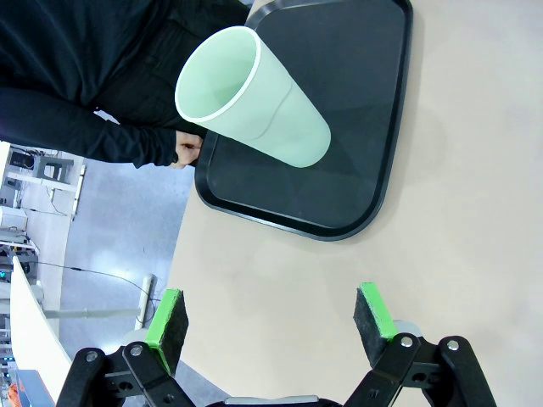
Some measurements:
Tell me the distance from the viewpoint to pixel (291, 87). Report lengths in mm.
Approximately 243 mm
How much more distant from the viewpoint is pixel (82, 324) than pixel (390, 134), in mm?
Approximately 1932 mm
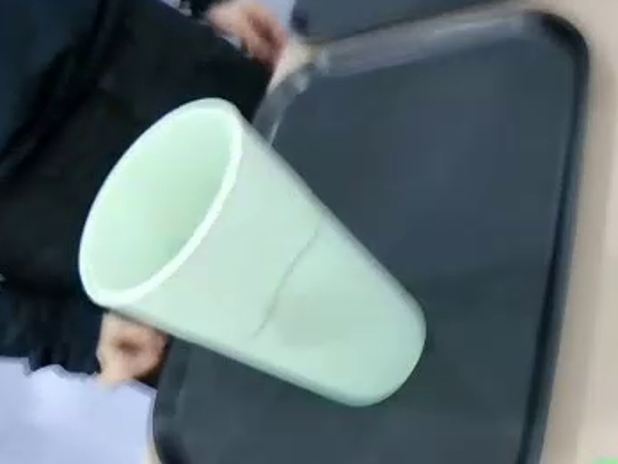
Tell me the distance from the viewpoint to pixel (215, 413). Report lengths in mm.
Approximately 387 mm
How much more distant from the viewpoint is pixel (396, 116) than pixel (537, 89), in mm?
Approximately 60 mm
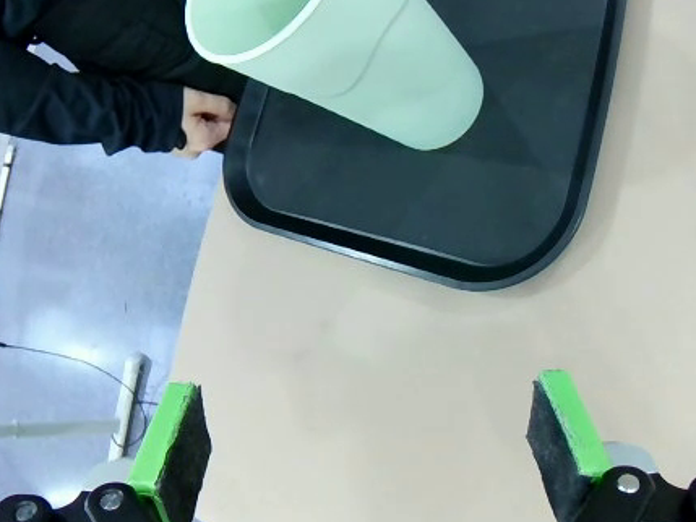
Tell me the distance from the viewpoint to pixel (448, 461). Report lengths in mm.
Approximately 309 mm
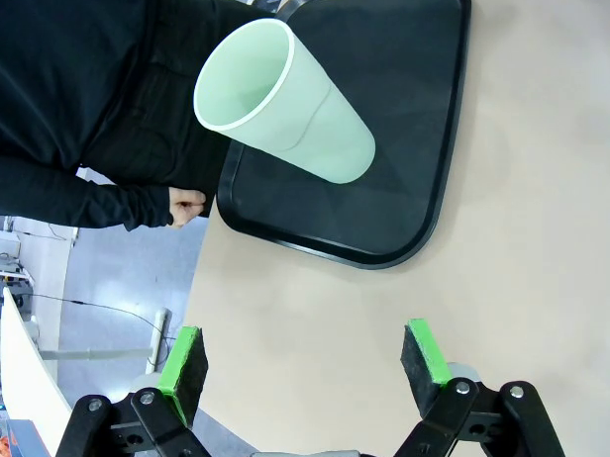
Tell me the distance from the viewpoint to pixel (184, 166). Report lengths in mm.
Approximately 553 mm
